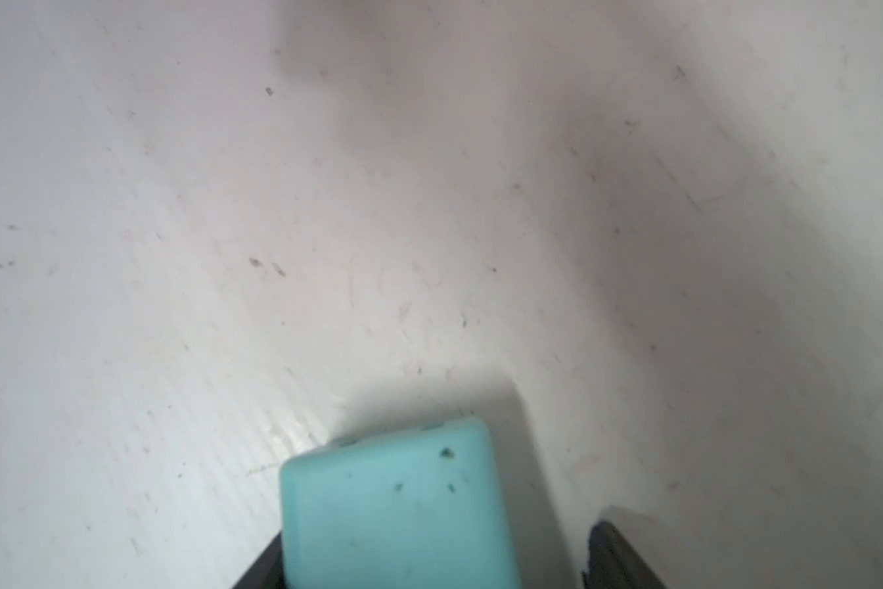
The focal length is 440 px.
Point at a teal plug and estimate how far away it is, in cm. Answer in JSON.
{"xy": [398, 520], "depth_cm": 7.5}
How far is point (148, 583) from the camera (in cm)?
10.0
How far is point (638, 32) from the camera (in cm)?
11.4
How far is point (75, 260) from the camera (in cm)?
11.2
